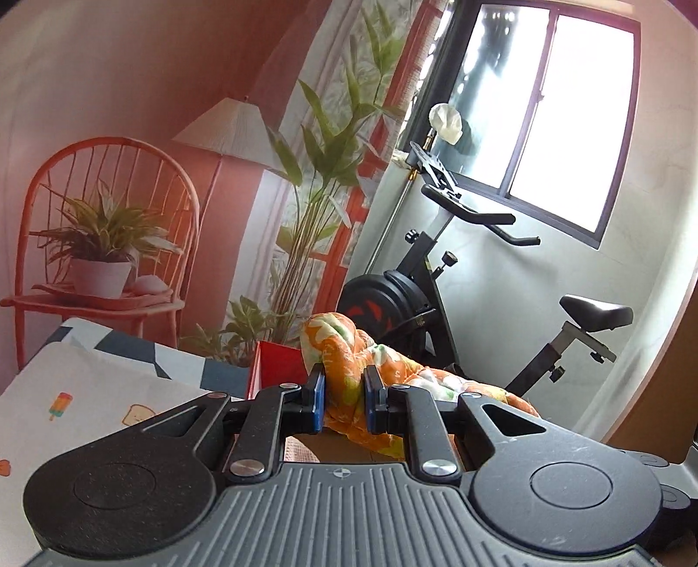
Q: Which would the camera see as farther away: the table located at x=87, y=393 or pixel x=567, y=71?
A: pixel x=567, y=71
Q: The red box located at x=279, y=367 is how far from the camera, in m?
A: about 0.385 m
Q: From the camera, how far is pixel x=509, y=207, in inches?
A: about 45.3 in
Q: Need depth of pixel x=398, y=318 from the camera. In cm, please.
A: about 111.0 cm
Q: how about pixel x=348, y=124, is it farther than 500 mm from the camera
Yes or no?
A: yes
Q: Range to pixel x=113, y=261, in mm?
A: about 530 mm
